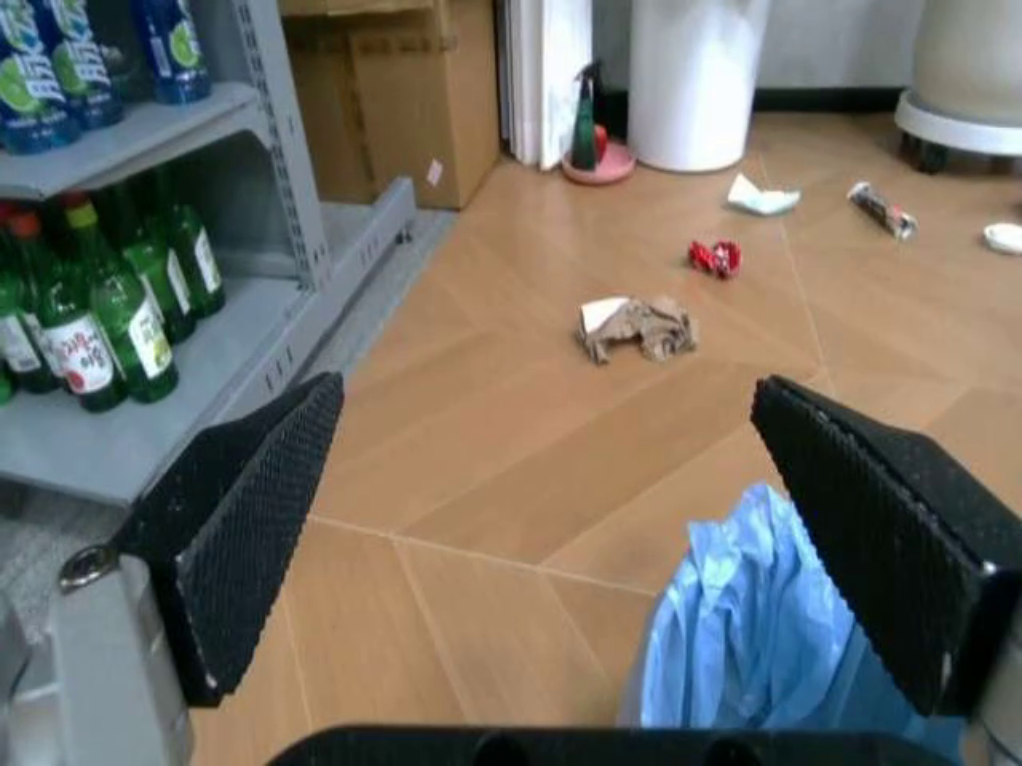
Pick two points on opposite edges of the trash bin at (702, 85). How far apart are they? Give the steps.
Actual span ≈ 32.4 cm
Edges: (631, 83), (754, 87)
Span in pixels = √((754 - 631)² + (87 - 83)²) = 123 px
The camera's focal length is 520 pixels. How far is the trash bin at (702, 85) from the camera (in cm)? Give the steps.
Distance from the camera = focal length × actual span / span in pixels = 520 × 32.4 / 123 = 137.0 cm
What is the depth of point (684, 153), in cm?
143.3
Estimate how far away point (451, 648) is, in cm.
56.9
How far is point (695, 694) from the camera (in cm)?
33.7
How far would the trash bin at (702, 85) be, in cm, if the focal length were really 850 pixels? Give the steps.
Distance from the camera = focal length × actual span / span in pixels = 850 × 32.4 / 123 = 223.9 cm
